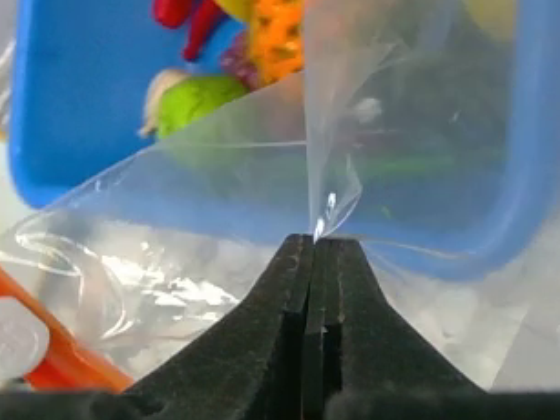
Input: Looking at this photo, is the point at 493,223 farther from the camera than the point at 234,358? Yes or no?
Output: Yes
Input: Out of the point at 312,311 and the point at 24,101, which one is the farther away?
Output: point at 24,101
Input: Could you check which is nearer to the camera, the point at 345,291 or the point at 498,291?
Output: point at 345,291
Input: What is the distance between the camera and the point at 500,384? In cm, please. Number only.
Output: 41.3
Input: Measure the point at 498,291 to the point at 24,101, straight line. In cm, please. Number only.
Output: 32.8
